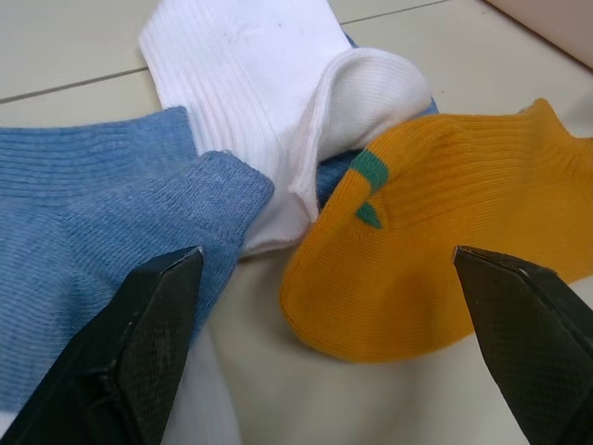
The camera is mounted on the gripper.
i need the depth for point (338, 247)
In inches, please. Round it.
~4in
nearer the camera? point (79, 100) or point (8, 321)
Point (8, 321)
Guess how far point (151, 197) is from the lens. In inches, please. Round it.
~4in
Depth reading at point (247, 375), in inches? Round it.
~4in
